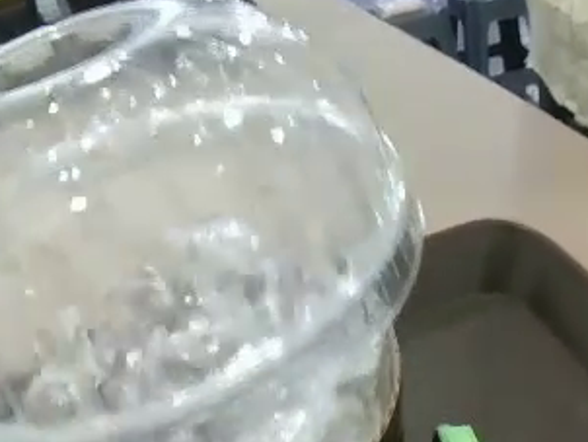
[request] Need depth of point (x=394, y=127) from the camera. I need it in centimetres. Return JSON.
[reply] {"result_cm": 47.5}
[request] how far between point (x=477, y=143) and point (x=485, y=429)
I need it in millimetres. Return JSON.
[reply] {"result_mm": 230}
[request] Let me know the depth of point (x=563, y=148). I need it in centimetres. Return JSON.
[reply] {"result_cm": 40.5}
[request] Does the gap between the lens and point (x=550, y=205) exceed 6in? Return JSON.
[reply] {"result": true}
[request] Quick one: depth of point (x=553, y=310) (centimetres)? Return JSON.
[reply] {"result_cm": 27.9}
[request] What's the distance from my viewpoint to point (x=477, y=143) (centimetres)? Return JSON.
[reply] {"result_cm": 43.2}
